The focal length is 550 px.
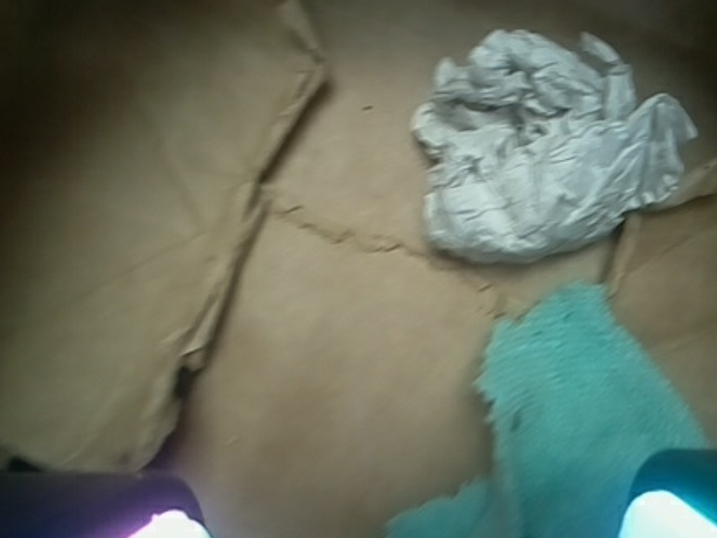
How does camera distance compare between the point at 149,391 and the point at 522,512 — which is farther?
the point at 149,391

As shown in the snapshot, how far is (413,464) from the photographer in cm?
15.9

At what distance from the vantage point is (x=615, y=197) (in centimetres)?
13.2

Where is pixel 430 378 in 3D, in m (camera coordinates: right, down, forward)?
(0.021, 0.033, 0.161)

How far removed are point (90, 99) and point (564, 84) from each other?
0.446 ft

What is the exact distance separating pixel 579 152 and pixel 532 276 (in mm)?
47

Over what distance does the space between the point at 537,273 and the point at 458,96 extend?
0.056m

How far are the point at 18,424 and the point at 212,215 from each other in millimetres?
87

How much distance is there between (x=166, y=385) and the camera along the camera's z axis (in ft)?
0.516

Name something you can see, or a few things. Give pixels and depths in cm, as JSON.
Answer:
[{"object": "white paper", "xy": [544, 157], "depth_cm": 12.7}, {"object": "teal cloth", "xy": [559, 512], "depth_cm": 12.6}, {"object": "brown paper bag", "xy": [339, 358], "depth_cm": 16.2}]

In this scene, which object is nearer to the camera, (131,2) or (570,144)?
(570,144)

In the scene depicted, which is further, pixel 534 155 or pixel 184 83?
pixel 184 83

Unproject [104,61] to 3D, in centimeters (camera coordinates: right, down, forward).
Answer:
(-7.7, -6.3, 16.9)

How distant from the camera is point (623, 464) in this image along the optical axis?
130 mm

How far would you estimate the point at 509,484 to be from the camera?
129mm

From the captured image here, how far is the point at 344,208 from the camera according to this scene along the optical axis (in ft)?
0.541

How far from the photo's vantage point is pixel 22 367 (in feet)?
0.536

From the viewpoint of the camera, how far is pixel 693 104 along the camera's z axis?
15.4cm
